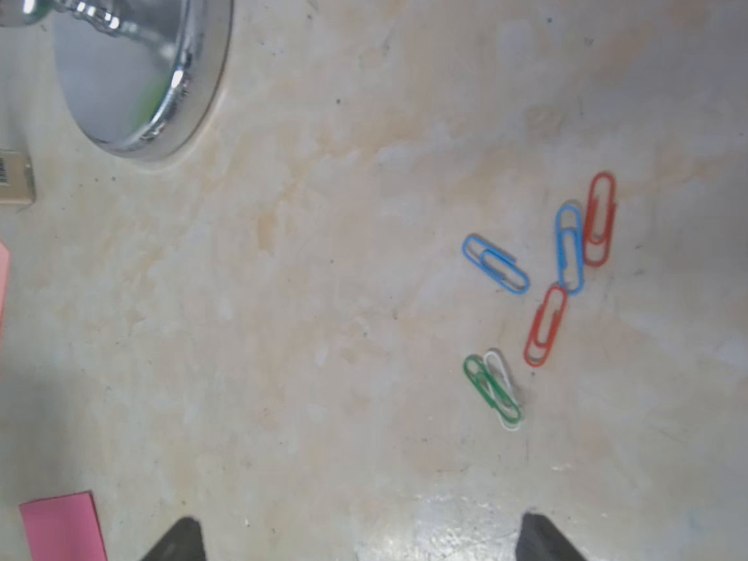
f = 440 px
<question>For the fingers to point straight at the loose paperclips at (546, 328), how much horizontal and vertical travel is needed? (in cm) Reply in plain English.</question>
<answer>The offset is 6.3 cm to the right and 0.4 cm up.</answer>
<question>Say the depth of the loose paperclips at (546, 328). (in cm) Reply in plain English.</question>
<answer>15.3 cm, roughly.</answer>
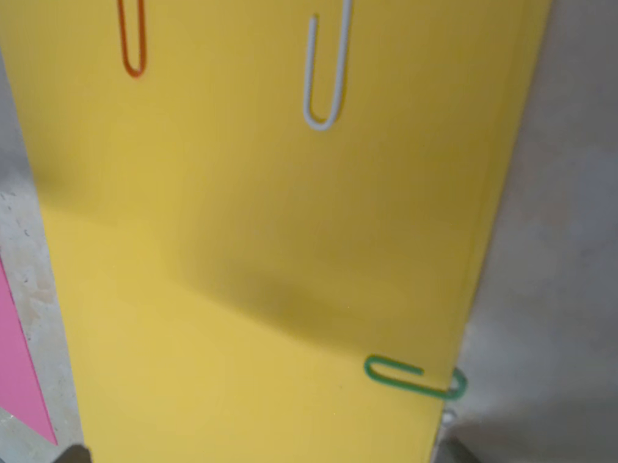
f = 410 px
<question>For the fingers to point straight at the yellow document at (258, 243), how much horizontal and vertical travel is needed? (in cm) Reply in plain English.</question>
<answer>The offset is 0.3 cm to the left and 3.7 cm up.</answer>
<question>Say the depth of the yellow document at (258, 243). (in cm) Reply in plain English.</question>
<answer>10.2 cm, roughly.</answer>
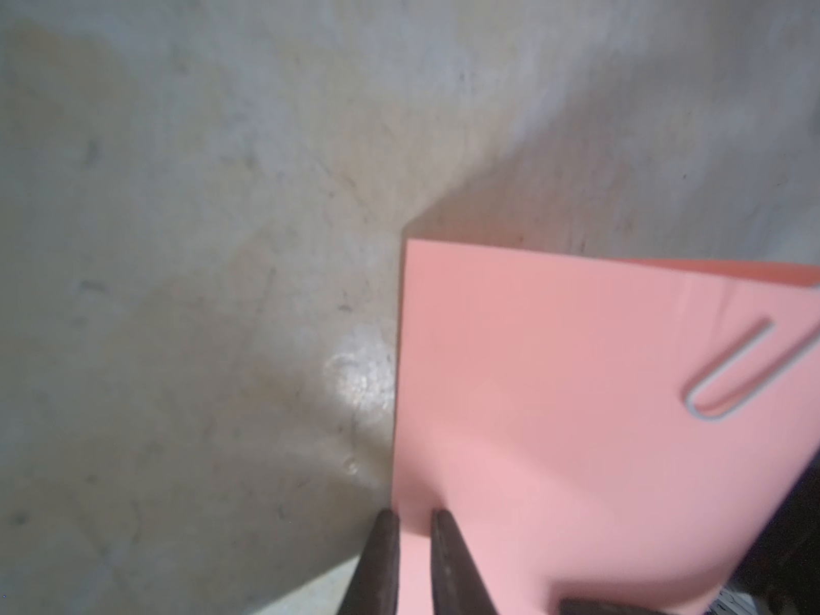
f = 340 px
<question>For the fingers to point straight at the pale paperclip at (771, 353), how much horizontal and vertical travel is needed? (in cm) Reply in plain English.</question>
<answer>The offset is 8.7 cm to the right and 4.6 cm up.</answer>
<question>Say the depth of the pale paperclip at (771, 353). (in cm) Reply in plain English.</question>
<answer>8.2 cm, roughly.</answer>
